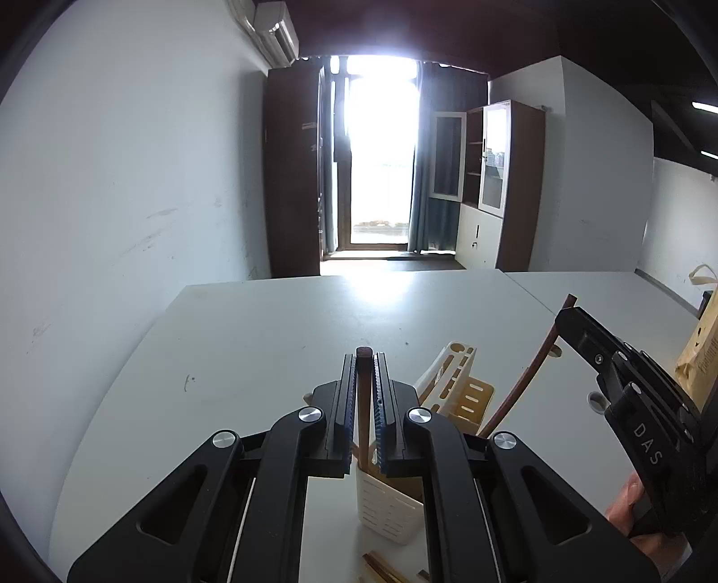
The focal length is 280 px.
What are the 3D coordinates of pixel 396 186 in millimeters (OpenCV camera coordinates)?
(413, -1317, 3131)

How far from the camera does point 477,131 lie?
2293 mm

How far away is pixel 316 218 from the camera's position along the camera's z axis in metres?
2.175

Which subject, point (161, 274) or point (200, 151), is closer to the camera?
point (161, 274)

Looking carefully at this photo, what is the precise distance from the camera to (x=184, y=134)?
78.0 cm

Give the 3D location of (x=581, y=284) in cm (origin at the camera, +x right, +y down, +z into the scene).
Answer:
(96.1, -4.7, 92.8)

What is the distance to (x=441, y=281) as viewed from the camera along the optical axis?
0.923m

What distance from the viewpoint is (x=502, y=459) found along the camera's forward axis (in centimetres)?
6.0

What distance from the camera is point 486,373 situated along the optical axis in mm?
529

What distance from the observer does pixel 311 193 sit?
2.070 metres

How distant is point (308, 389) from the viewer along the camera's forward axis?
49.4 centimetres

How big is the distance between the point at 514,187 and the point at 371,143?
1727mm

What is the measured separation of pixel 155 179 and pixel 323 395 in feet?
3.214

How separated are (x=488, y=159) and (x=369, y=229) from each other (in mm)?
1703

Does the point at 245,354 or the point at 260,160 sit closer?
the point at 245,354

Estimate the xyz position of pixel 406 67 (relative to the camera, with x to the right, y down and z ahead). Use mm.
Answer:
(519, -2686, 2384)

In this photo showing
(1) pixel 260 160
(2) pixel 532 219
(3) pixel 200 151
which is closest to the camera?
(3) pixel 200 151

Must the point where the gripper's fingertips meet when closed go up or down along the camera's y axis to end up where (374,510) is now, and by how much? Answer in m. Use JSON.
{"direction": "down", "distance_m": 0.187}

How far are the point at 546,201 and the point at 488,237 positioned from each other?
67.8 centimetres

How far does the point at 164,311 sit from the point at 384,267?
7.808 ft

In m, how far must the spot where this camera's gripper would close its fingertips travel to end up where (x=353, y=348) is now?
0.485

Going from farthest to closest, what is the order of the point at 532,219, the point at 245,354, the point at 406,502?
the point at 532,219 > the point at 245,354 > the point at 406,502

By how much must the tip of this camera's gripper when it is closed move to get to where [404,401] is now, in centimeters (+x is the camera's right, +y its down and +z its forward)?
(1.6, 0.4, -3.4)

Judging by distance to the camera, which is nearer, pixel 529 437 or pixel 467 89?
pixel 529 437

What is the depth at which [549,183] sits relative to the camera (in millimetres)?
1847

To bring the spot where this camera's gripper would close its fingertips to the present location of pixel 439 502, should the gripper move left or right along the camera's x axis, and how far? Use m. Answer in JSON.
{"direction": "right", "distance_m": 0.018}

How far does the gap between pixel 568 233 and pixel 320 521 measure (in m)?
2.566
